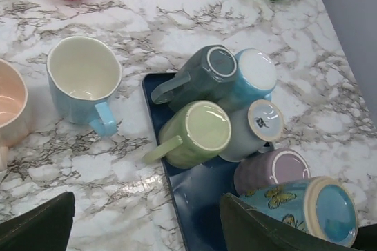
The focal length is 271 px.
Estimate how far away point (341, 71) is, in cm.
63.3
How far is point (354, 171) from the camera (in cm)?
57.5
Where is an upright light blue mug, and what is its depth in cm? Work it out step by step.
Pixel: (83, 73)
Edge pixels: (79, 124), (86, 37)
Size in pixels = √((86 - 79)² + (124 - 37)²) = 87 px
Physical size ≈ 11.1 cm
Depth = focal length × physical size / size in pixels = 271 × 11.1 / 87 = 34.6 cm
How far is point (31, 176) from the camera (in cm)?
36.8
